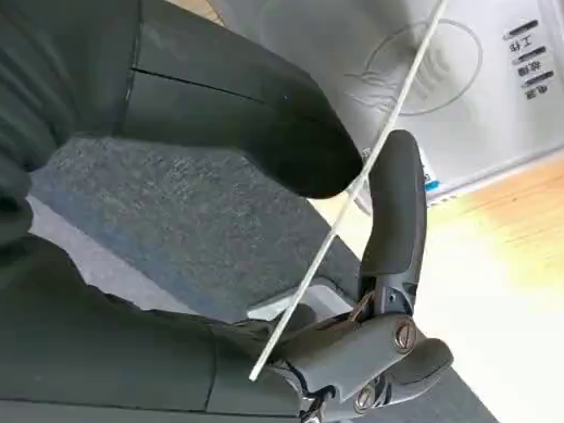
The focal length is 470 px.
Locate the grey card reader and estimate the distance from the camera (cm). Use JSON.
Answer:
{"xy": [458, 63], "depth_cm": 12.8}

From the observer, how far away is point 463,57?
0.13m

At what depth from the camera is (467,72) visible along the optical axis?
0.13m

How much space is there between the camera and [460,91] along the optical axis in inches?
5.23

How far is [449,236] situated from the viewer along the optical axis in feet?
0.69

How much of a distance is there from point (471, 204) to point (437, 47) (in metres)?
0.09

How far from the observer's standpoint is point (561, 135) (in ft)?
0.44

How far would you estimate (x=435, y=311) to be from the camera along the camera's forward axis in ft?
0.81

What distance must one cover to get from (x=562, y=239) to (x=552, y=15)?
0.12 metres

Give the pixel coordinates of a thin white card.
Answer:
(397,111)

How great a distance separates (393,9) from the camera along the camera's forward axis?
123mm

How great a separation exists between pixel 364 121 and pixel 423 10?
37mm

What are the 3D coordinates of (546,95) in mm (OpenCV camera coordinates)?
(76, -34, 127)

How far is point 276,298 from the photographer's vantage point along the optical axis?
1506 millimetres

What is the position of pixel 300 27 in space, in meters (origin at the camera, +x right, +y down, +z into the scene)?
(0.006, -0.051, 0.134)

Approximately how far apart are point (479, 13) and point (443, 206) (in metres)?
0.10
